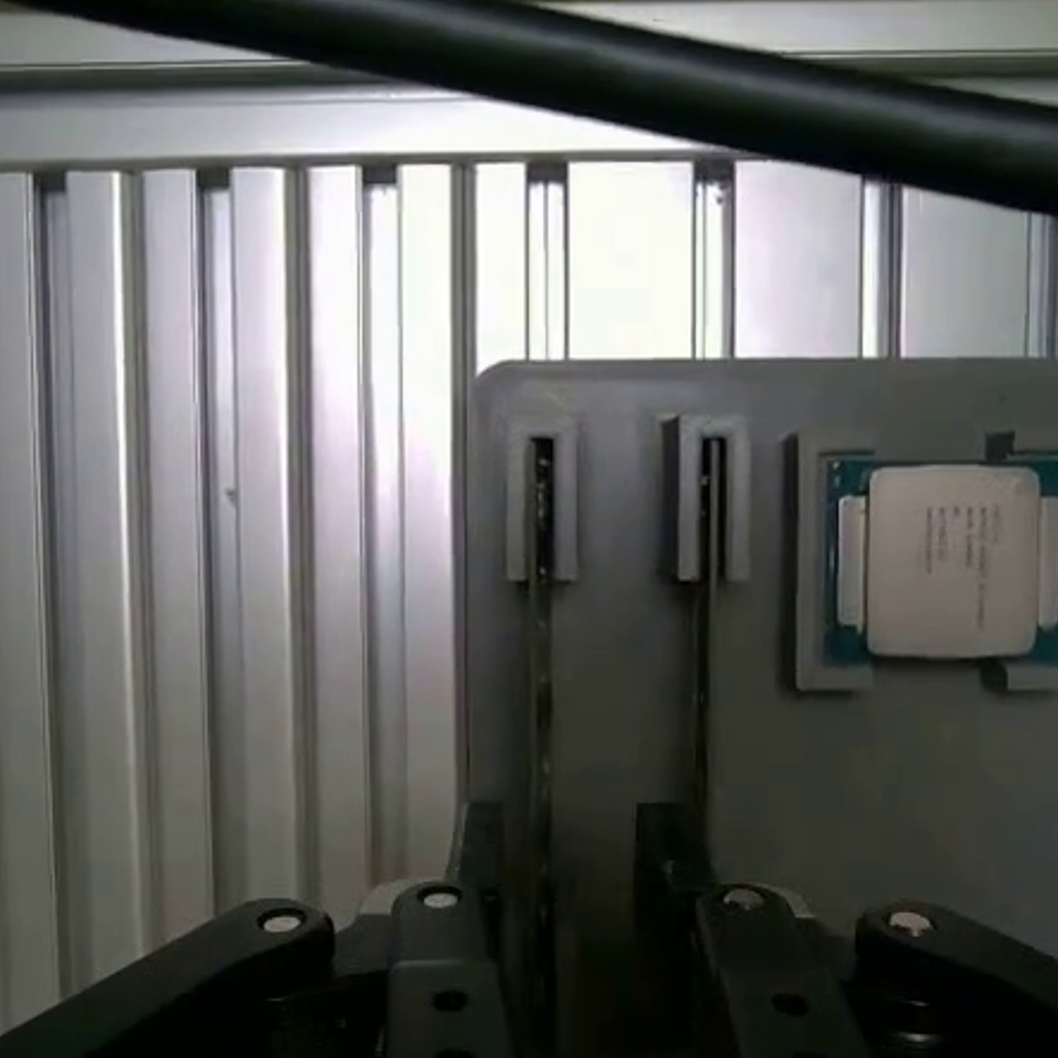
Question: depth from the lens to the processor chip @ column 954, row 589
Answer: ~20.3 centimeters

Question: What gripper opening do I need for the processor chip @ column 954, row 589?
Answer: ~3.9 centimeters

